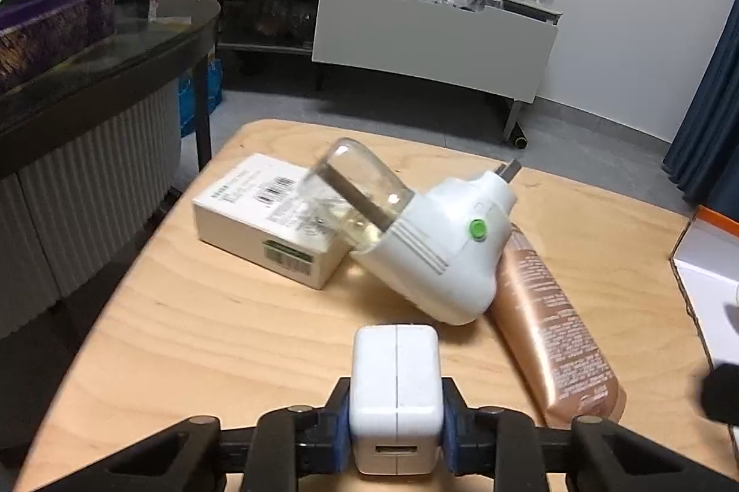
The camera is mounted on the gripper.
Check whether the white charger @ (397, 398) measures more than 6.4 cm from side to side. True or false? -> false
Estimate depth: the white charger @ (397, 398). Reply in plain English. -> The depth is 12.3 cm.
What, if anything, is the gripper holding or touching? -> A white USB power adapter.
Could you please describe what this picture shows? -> A black gripper is positioned around a white USB power adapter above a wooden tabletop, on which a plug-in device with a clear bottle, a small white box and a brown tube are also placed.
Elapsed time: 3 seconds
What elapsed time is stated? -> The stated elapsed time is 3 seconds.
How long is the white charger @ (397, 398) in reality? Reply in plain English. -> 4.9 cm.
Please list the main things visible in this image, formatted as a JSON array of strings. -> ["white USB power adapter", "white plug-in device with a clear bottle", "small white box with a barcode", "brown tube", "wooden tabletop", "black gripper", "dark blue curtain", "white furniture panel", "dark round-edged table"]
